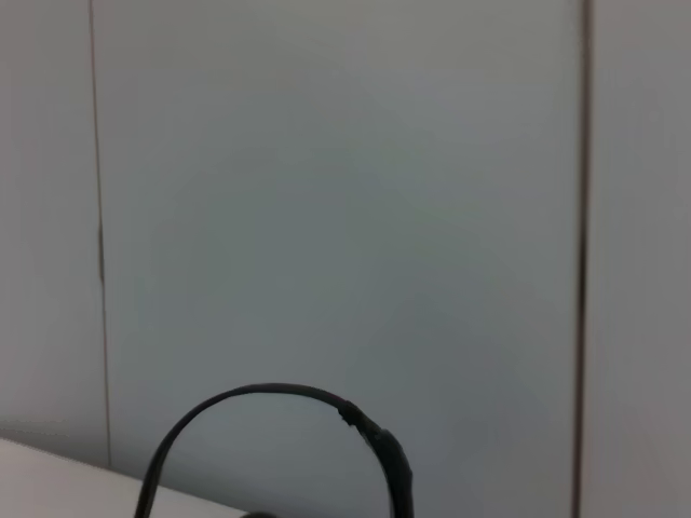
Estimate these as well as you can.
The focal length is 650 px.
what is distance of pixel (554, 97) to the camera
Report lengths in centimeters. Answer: 35.1 cm
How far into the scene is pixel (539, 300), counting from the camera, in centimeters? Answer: 37.2 cm
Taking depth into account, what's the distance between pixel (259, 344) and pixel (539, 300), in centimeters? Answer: 21.0 cm
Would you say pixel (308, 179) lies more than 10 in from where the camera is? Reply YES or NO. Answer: YES
